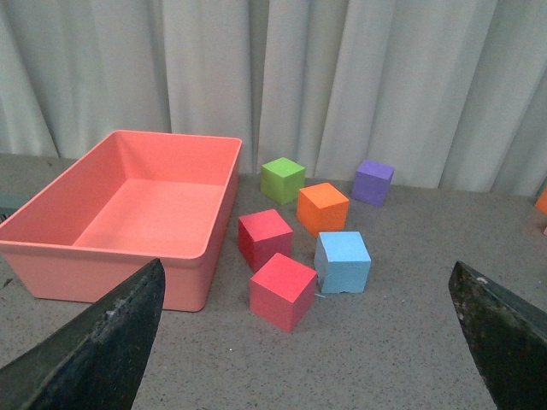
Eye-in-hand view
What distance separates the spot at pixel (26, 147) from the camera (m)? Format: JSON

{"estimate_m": 0.748}

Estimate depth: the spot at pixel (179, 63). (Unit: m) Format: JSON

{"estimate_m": 0.631}

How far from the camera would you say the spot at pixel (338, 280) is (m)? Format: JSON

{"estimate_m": 0.450}

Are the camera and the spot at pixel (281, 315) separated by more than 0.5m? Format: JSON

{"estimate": false}

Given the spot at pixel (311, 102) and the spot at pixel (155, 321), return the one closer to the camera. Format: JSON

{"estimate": "spot at pixel (155, 321)"}

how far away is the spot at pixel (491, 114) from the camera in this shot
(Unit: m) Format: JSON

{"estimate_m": 0.636}

